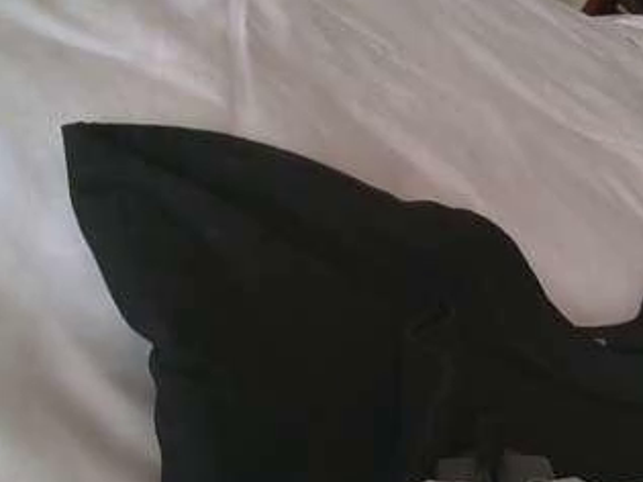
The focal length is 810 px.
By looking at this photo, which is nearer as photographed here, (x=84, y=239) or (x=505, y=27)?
(x=84, y=239)

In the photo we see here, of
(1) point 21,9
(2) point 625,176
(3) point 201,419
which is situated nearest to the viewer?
(3) point 201,419

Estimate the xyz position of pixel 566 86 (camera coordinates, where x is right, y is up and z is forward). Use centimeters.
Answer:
(25.4, 16.0, 82.0)

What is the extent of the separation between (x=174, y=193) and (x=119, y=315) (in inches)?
2.09

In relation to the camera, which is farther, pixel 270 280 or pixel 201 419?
pixel 270 280

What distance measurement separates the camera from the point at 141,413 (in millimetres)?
240

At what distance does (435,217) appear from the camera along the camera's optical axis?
0.36m

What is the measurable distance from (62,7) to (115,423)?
0.26 meters

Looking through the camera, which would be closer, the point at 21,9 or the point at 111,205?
the point at 111,205

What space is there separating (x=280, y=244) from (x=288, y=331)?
4.1 cm

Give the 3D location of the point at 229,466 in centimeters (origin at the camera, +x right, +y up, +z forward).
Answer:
(-2.5, -6.4, 23.0)

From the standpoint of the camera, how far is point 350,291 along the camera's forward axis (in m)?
0.31

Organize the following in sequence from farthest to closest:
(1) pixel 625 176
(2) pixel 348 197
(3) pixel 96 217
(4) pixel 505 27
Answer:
(4) pixel 505 27, (1) pixel 625 176, (2) pixel 348 197, (3) pixel 96 217

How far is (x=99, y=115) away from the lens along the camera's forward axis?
1.157ft

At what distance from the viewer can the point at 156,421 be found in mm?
238

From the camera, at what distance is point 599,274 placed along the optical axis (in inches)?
18.78

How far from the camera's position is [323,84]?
1.640ft

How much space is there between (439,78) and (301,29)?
5.24 inches

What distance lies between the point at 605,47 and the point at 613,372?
104.6 centimetres

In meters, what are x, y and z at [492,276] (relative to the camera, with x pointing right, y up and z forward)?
(0.078, -0.016, 0.359)

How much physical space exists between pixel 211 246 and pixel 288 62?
23.4 cm

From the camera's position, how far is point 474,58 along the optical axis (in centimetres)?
74.8

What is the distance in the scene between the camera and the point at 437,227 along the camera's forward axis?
13.98 inches
